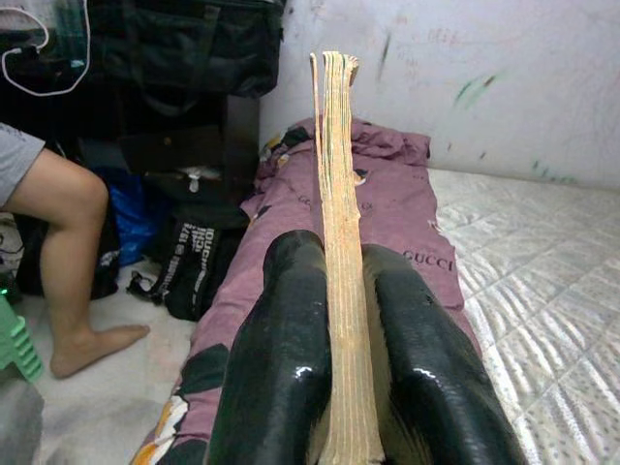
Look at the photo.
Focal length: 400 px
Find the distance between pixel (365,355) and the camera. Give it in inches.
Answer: About 3.0 in from the camera.
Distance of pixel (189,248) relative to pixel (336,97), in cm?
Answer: Close to 106.5 cm.
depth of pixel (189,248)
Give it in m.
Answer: Around 1.127 m.
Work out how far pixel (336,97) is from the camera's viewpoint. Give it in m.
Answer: I'd estimate 0.130 m.
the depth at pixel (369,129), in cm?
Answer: Maybe 130.1 cm.
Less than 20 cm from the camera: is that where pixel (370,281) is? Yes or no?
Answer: yes
